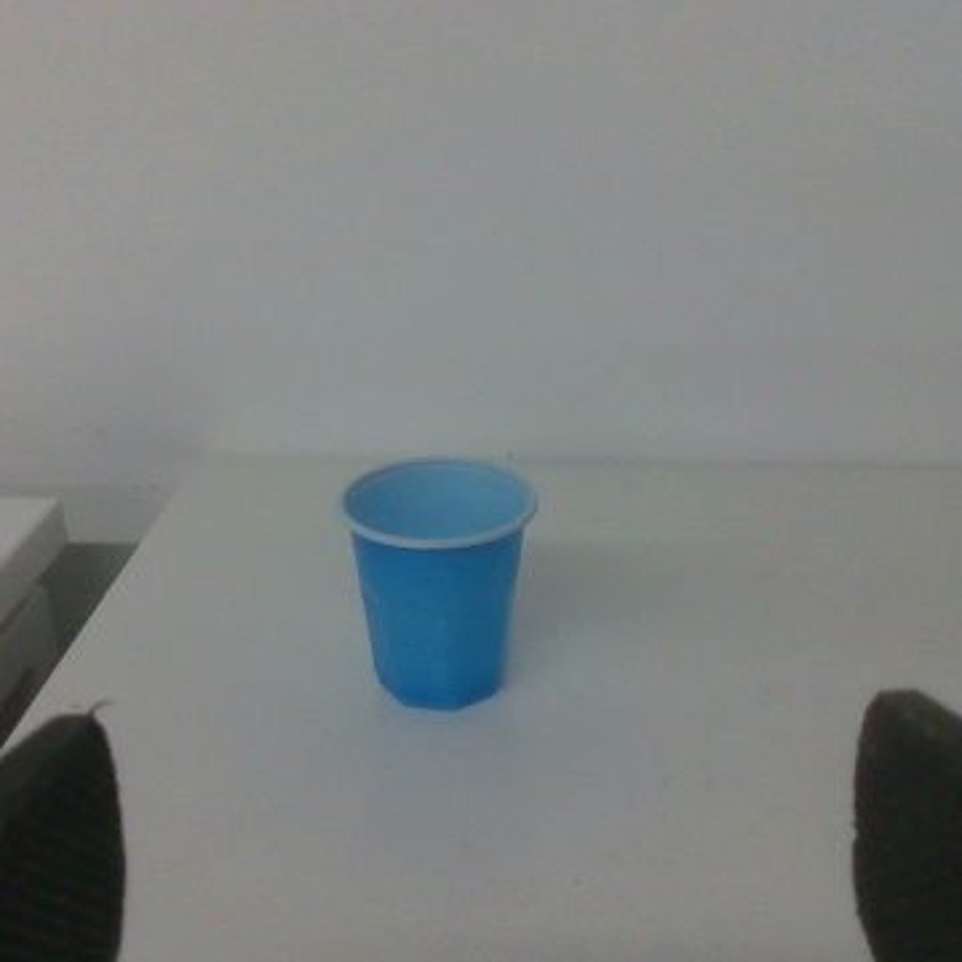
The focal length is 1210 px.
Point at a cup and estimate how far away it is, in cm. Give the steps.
Pixel: (439, 509)
Endpoints: (438, 460), (438, 709)
Apparent size = 709 − 460 = 249 px
Real size ≈ 9.3 cm
Distance = focal length × real size ÷ apparent size = 1210 × 9.3 ÷ 249 = 45.2 cm
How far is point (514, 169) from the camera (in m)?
0.586
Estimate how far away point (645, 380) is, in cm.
63.0
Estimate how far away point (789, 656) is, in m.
0.472
